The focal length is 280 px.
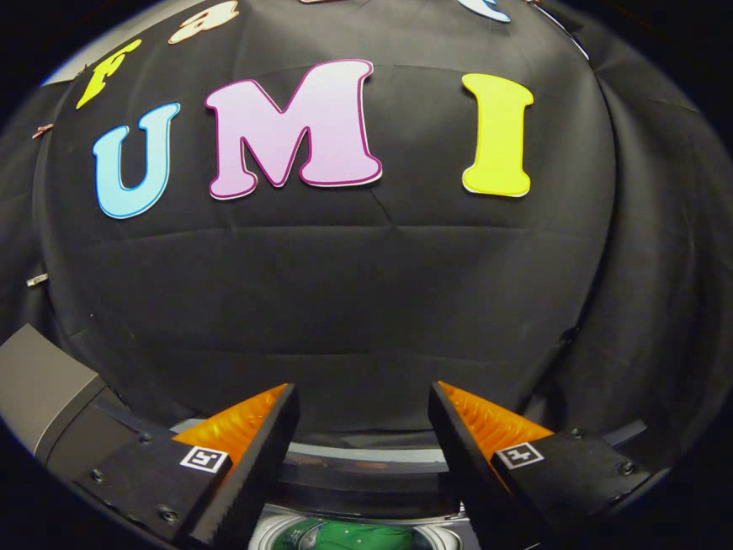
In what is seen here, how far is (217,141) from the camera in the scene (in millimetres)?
453

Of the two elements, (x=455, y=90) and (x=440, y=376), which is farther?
(x=440, y=376)

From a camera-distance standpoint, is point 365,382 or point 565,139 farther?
point 365,382

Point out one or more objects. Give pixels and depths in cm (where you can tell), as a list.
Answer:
- washing machine (357, 468)
- grey slab (39, 383)
- booth (339, 308): 56.6 cm

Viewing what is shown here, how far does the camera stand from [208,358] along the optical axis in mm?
636

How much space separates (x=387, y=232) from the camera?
504 millimetres

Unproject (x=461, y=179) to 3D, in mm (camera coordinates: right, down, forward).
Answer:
(174, -201, 459)

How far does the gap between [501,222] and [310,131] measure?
16.27 inches

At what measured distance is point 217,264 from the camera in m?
0.547

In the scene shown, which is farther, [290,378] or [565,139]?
[290,378]

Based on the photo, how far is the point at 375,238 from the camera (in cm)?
51.0

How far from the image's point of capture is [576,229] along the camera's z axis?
47.5 centimetres

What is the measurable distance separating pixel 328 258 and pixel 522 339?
0.503 metres

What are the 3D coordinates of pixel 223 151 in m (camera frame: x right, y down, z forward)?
(-0.294, -0.298, 0.463)

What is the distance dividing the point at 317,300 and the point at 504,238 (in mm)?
406

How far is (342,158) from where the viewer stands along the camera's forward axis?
0.458m

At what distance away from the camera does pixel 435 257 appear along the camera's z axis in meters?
0.515

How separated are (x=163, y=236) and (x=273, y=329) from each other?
1.243 feet
